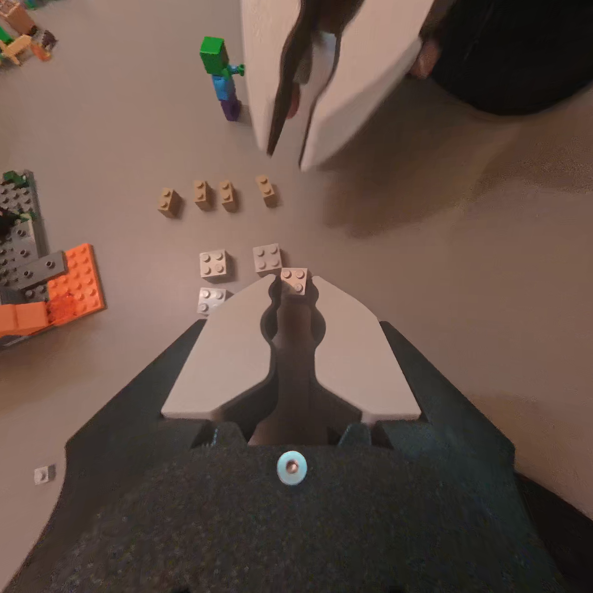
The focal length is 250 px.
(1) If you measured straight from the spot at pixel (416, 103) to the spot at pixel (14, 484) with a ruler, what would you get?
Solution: The distance of the spot at pixel (416, 103) from the spot at pixel (14, 484) is about 347mm.
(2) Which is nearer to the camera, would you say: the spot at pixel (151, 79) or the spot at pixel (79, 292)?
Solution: Out of the spot at pixel (151, 79) and the spot at pixel (79, 292), closest to the camera is the spot at pixel (79, 292).
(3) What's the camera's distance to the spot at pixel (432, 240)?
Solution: The spot at pixel (432, 240) lies at roughly 152mm from the camera.
